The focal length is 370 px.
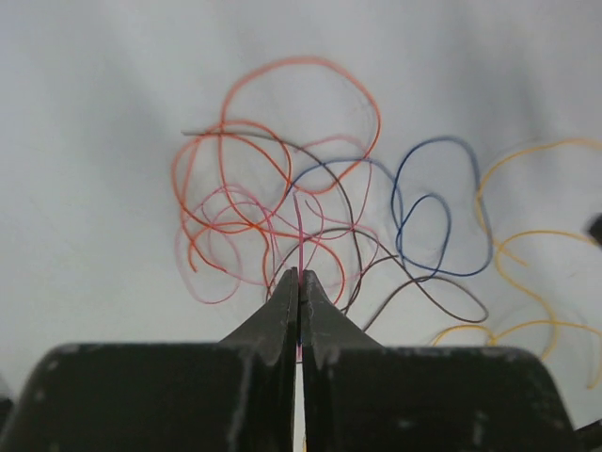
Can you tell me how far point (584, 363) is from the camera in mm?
366

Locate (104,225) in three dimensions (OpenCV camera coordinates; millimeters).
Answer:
(-174, -3, 318)

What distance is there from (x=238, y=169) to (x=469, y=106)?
0.669 ft

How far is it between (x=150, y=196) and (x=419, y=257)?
9.59 inches

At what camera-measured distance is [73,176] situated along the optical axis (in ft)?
1.013

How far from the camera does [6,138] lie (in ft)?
0.987

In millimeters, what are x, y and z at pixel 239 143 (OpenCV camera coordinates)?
(-55, -72, 309)

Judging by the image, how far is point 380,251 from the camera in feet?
1.092

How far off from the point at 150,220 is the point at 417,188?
0.235m

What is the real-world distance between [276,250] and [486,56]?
9.48 inches

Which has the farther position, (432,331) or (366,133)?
(432,331)

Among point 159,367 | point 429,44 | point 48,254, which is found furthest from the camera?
point 48,254

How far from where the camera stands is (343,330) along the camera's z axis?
0.276 ft

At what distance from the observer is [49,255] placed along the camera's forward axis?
32.2 centimetres

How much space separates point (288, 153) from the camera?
1.022ft

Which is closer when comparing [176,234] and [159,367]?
[159,367]

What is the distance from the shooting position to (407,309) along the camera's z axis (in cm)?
34.6
